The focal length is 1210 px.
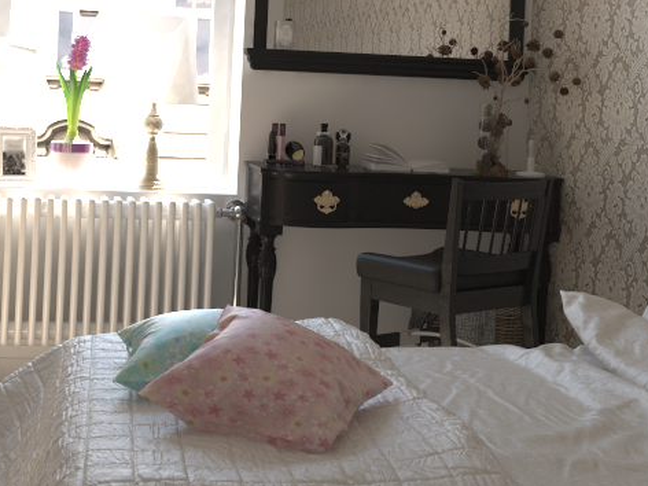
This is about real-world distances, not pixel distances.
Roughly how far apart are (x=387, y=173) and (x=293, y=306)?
700mm

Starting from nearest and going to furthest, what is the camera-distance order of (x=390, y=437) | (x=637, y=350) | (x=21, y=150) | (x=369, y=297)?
1. (x=390, y=437)
2. (x=637, y=350)
3. (x=369, y=297)
4. (x=21, y=150)

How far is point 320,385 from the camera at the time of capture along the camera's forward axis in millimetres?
2153

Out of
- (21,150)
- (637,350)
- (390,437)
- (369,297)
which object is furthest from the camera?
(21,150)

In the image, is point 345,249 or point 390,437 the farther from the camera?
point 345,249

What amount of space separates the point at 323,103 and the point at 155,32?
0.69m

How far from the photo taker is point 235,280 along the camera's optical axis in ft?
14.6

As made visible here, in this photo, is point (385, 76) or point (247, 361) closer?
point (247, 361)

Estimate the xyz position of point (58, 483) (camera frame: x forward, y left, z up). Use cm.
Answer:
(194, 42, -37)

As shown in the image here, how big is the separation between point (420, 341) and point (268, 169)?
30.0 inches

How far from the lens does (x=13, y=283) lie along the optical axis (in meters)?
4.39

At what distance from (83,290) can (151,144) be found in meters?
0.59

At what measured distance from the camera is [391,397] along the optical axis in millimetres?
2387

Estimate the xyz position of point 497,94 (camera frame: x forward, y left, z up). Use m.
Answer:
(4.71, -0.67, 0.58)

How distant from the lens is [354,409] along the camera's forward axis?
2238 millimetres

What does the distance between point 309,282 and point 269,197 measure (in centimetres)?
55

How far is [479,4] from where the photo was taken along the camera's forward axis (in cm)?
464

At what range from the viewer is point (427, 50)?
4.61 m

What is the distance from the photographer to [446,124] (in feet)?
15.3

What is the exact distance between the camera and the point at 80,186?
4.46 metres

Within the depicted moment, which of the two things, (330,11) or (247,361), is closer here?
(247,361)

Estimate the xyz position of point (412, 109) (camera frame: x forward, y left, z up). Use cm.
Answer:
(464, -34, 51)

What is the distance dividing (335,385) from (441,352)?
0.91 metres
